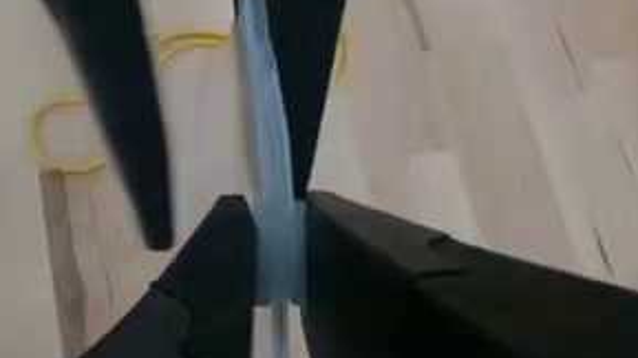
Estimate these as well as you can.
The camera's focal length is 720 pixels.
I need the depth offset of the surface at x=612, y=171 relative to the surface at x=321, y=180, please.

About 5.1 centimetres

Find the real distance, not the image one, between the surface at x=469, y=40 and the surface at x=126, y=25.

About 26.7 centimetres

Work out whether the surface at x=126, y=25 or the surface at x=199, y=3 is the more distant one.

The surface at x=199, y=3

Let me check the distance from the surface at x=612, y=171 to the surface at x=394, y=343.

About 31.3 centimetres

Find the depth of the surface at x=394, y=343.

About 6.7 centimetres

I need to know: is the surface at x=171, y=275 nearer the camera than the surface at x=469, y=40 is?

Yes

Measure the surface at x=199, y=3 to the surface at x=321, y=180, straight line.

About 9.2 centimetres

